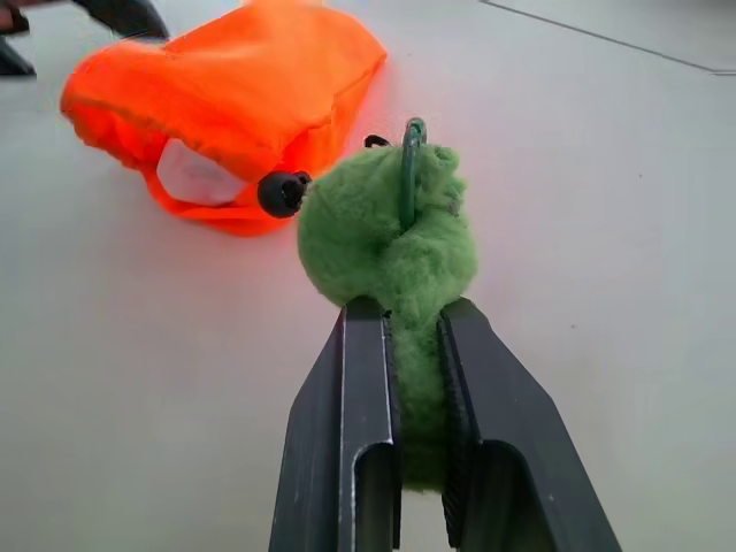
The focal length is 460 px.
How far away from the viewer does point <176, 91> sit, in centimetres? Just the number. 18.1
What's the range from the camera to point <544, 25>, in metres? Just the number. 0.309
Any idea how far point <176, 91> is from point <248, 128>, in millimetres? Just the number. 35
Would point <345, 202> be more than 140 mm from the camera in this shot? No.
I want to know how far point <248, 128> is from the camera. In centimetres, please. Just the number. 17.7
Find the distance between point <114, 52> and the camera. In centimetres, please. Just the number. 18.9
